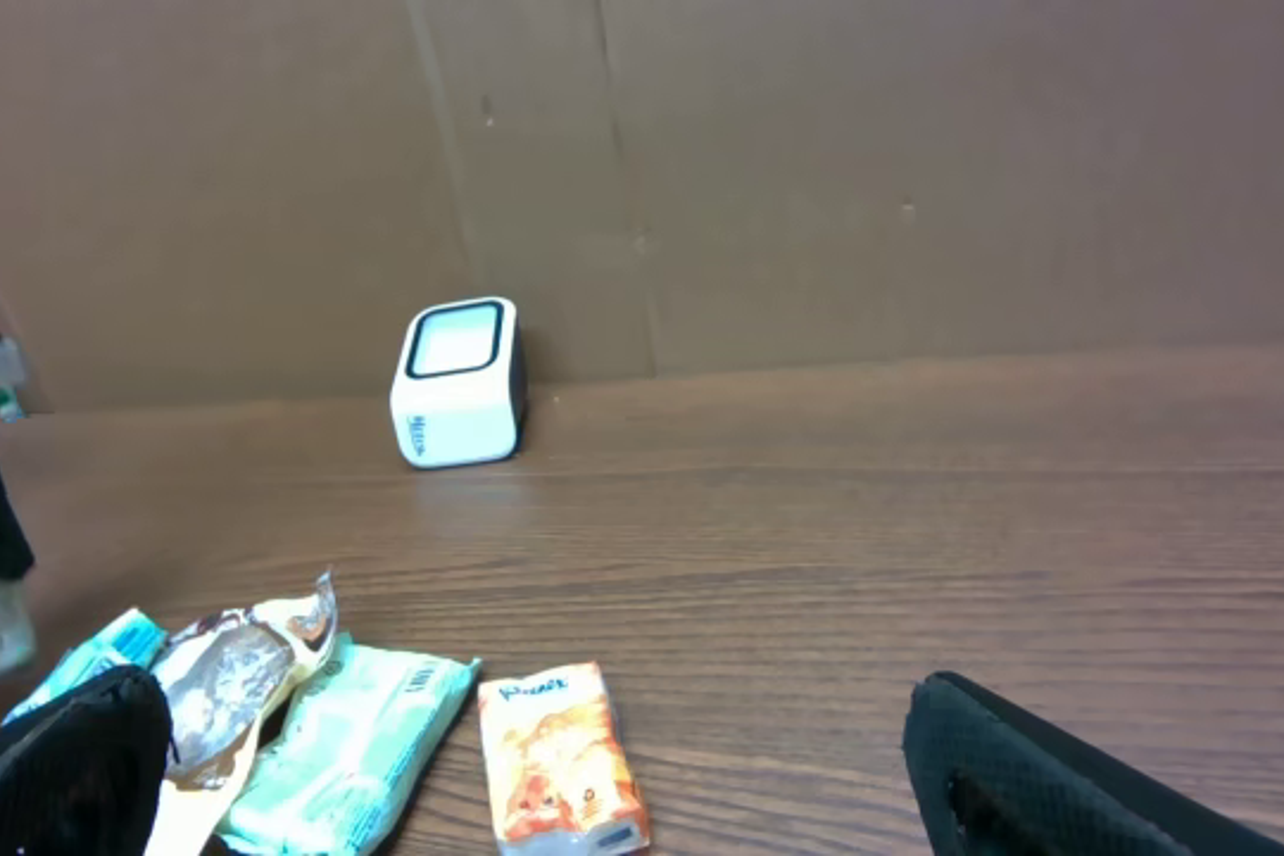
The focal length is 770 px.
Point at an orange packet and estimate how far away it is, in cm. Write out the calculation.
Pixel: (567, 807)
Edges: (489, 780), (622, 754)
Span in the image = √((622 − 489)² + (780 − 754)²) = 136 px
Real span ≈ 4.9 cm
Depth = focal length × real span / span in the image = 770 × 4.9 / 136 = 27.7 cm
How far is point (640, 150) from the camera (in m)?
0.566
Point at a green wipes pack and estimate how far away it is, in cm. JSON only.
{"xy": [319, 804], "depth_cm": 28.0}
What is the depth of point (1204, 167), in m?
0.463
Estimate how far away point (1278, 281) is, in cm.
47.7
